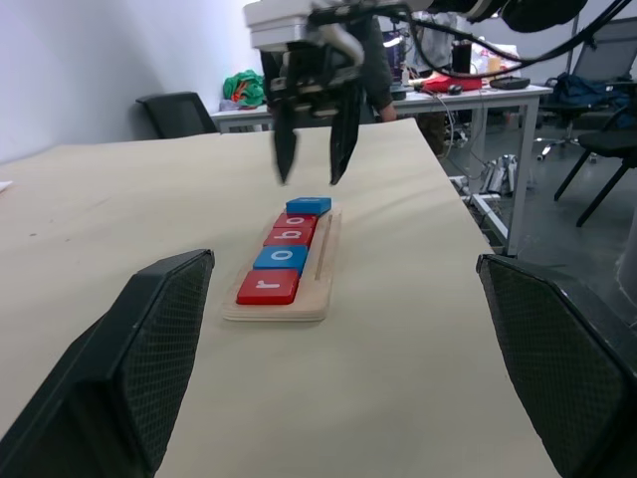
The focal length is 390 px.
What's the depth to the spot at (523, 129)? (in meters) Roughly 1.366 metres.
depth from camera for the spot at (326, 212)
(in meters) I'd estimate 0.304 metres.
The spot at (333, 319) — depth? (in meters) Somewhere near 0.200 metres.
